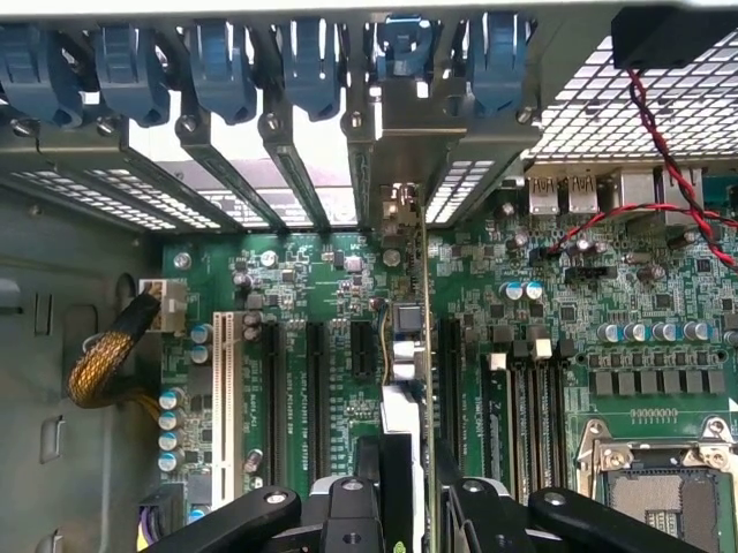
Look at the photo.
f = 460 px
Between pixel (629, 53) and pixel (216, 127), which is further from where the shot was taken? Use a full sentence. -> Of pixel (216, 127) and pixel (629, 53), the more distant from the viewpoint is pixel (216, 127).
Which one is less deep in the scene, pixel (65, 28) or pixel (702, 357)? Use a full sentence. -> Depth-wise, of pixel (65, 28) and pixel (702, 357), the nearer is pixel (65, 28).
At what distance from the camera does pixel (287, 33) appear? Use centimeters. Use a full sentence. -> Pixel (287, 33) has a depth from the camera of 9.2 centimetres.
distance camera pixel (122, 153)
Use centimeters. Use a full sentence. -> Along the camera's viewing axis, pixel (122, 153) is 11.3 centimetres out.
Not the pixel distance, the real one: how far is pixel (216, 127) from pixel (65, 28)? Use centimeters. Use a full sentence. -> Pixel (216, 127) and pixel (65, 28) sit about 3.5 centimetres from each other.
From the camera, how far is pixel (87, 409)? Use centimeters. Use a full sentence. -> Pixel (87, 409) lies at roughly 17.2 centimetres from the camera.
